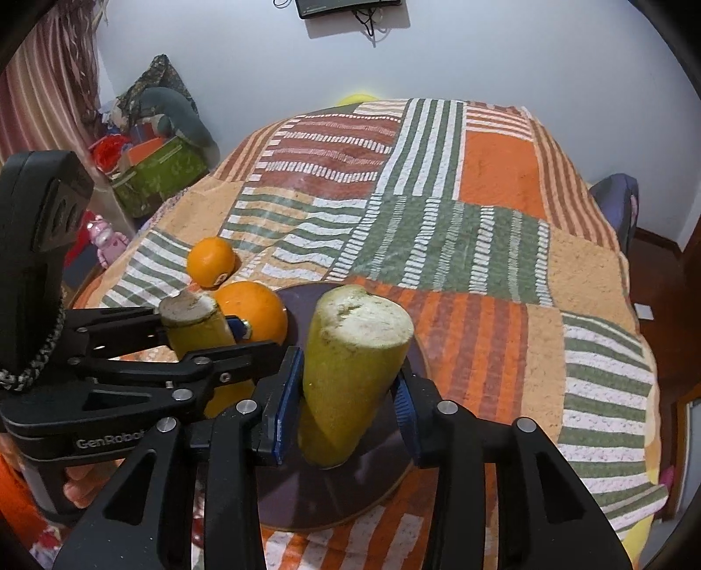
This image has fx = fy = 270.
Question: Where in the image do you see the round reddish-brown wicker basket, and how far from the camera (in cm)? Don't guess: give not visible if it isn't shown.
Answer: not visible

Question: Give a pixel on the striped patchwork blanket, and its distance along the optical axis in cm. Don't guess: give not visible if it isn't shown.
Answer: column 438, row 219, 27.5 centimetres

